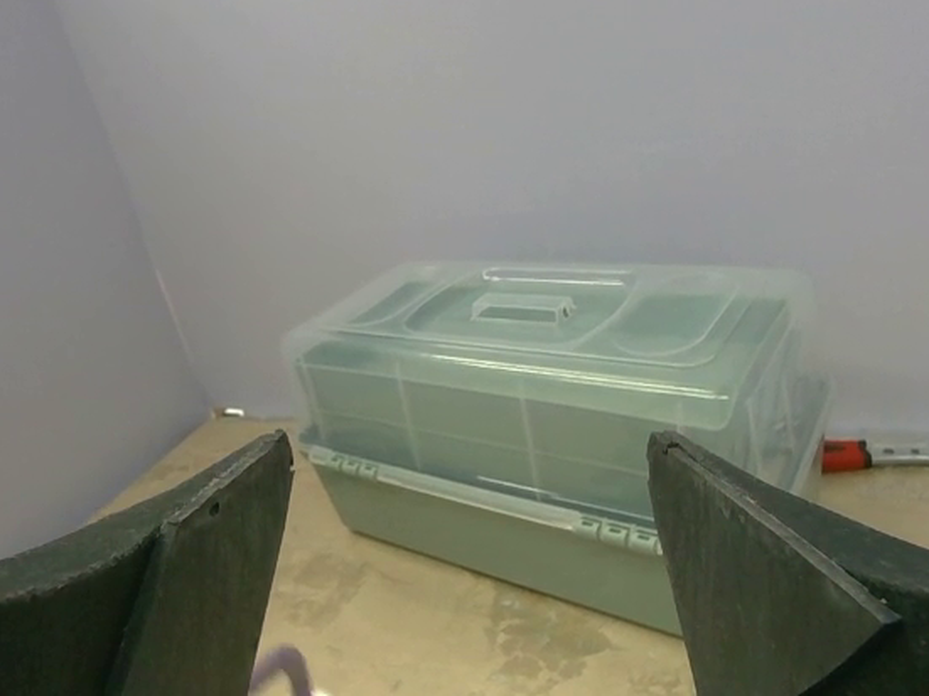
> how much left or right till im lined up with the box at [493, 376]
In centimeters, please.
1.2 to the right
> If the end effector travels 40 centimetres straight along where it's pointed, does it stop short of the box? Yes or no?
no
